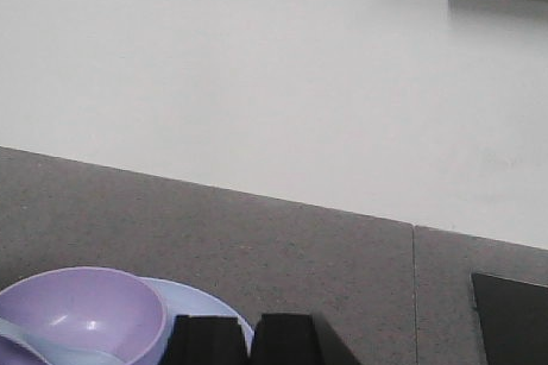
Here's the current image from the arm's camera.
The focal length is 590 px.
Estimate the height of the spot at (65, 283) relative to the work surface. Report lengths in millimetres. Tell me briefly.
It's 51mm up.

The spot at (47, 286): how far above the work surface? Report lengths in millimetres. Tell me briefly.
It's 51mm up.

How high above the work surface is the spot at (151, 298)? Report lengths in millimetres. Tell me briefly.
Its height is 57mm.

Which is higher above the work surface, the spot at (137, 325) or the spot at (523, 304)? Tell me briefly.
It's the spot at (137, 325).

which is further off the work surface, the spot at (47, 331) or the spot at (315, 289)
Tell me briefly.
The spot at (47, 331) is higher.

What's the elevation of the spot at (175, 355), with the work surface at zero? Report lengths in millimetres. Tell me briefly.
It's 267mm up.

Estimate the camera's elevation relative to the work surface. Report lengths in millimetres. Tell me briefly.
It's 335mm up.

